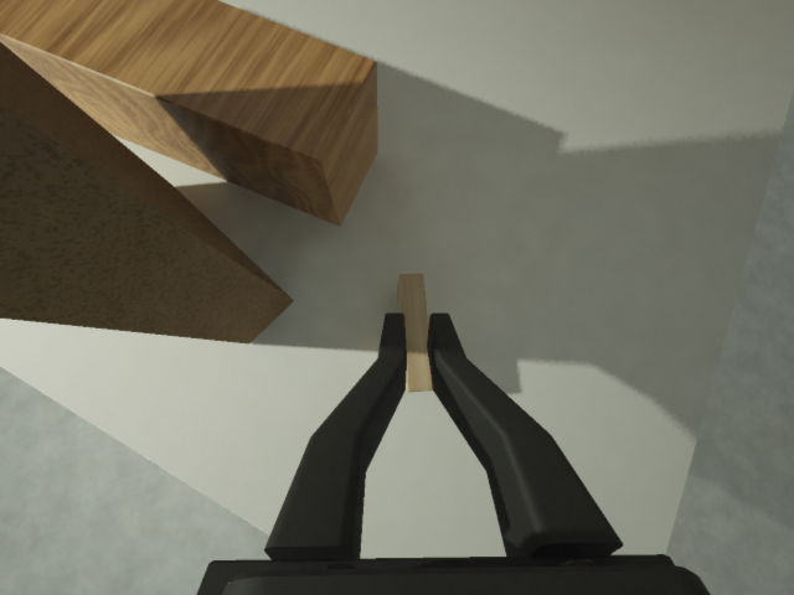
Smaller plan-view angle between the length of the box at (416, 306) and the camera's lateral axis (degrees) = 87
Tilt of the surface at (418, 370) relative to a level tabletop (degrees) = 0
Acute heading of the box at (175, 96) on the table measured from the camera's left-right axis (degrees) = 22
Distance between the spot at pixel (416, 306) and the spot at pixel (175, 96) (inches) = 6
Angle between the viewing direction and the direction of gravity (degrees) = 13
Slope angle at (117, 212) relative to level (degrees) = 90
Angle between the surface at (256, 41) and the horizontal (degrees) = 0
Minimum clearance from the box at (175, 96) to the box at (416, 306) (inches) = 2
